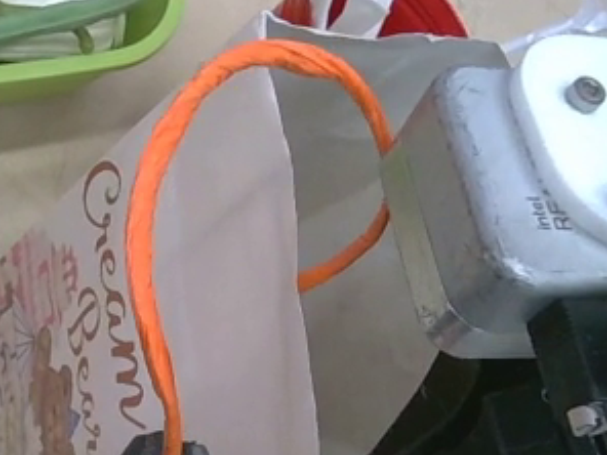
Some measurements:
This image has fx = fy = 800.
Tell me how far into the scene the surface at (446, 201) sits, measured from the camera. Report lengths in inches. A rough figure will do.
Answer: 5 inches.
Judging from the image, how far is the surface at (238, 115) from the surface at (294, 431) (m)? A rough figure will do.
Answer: 0.07 meters.
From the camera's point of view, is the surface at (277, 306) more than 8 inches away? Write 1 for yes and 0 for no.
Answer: 0
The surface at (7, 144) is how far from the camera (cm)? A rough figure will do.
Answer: 43 centimeters.
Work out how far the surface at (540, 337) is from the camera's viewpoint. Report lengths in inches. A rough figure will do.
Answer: 5 inches.
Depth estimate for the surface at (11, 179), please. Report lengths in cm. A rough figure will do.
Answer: 43 centimeters.
